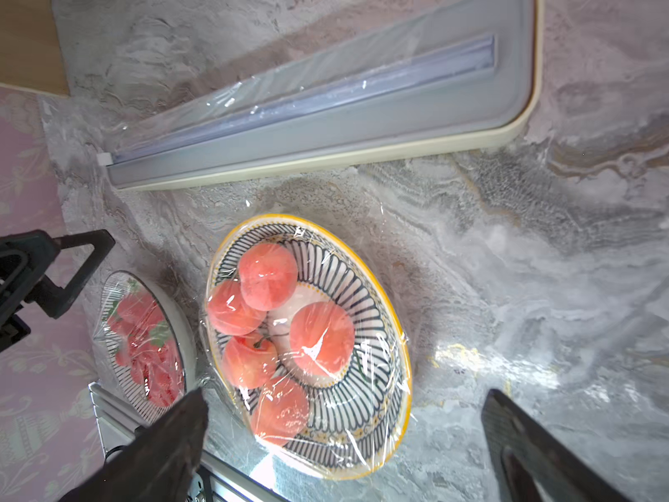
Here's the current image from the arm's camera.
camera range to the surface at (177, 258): 14.3 in
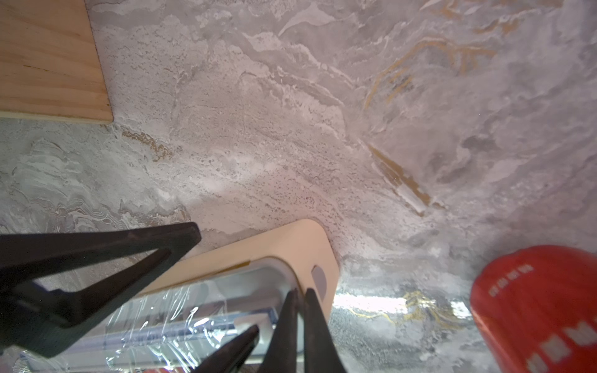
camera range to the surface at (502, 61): 4.2 in
